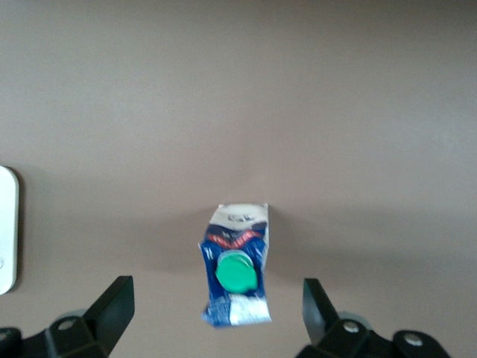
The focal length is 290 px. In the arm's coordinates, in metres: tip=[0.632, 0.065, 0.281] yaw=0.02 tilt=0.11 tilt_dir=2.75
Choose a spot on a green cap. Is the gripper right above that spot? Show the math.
Green cap: at (235, 274)
Going straight down, the gripper lands at: (244, 221)
Error right in the picture ≈ -0.001 m
Error up in the picture ≈ -0.026 m
Picture right, in the arm's axes = (cos(yaw), sin(yaw)) = (cos(0.02), sin(0.02)) = (1.000, 0.020)
Picture up, in the arm's axes = (-sin(yaw), cos(yaw)) = (-0.020, 1.000)
Move = error right × picture right + error up × picture up = -0.001 × (1.000, 0.020) + (-0.026) × (-0.020, 1.000) = (0.000, -0.026) m
Target = tip + move = (0.632, 0.065) + (0.000, -0.026) = (0.632, 0.039) m
Distance to move = √(0.000² + (-0.026)²) = 0.026 m
Lined up (within 0.02 m)? 0.026 ≥ 0.02, so no
